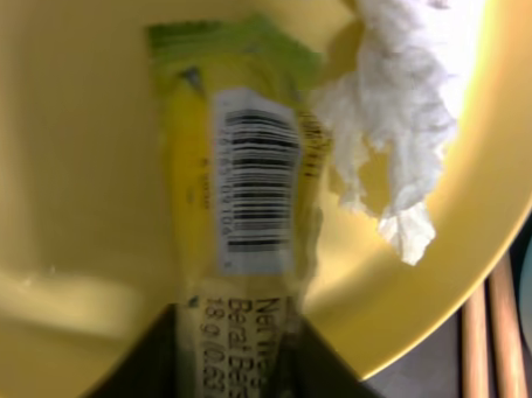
| sideways and up-down end effector shift to the yellow plate at (1, 153) | Left: 57 mm, up: 37 mm. |
| the yellow plate at (1, 153) forward separation from fingertips along the approach axis | 21 mm. |
| lateral move to align with the paper scrap at (388, 118) | Right: 38 mm. |
| the paper scrap at (388, 118) distance along gripper axis | 13 mm. |
| sideways alignment to the green-and-yellow wrapper at (241, 200) | Right: 4 mm. |
